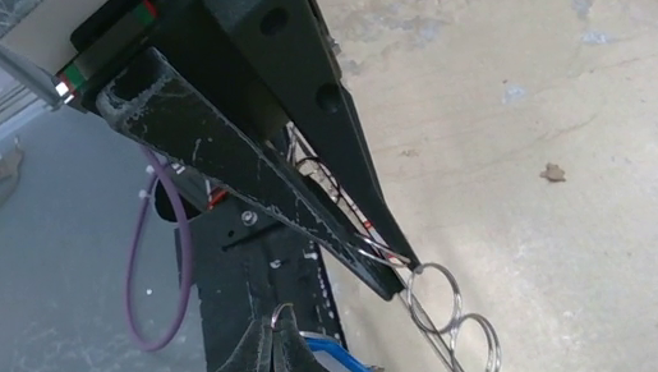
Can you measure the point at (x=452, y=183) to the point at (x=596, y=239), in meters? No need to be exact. Somewhere around 0.10 m.
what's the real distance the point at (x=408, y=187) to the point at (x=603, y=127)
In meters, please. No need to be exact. Somewhere around 0.14 m.
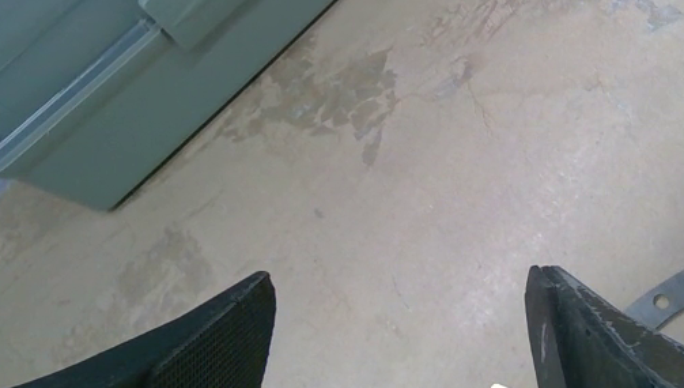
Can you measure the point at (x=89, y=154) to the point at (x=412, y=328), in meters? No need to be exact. Somewhere around 0.30 m.
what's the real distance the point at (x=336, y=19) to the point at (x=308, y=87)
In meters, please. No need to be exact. Somewhere around 0.08 m.
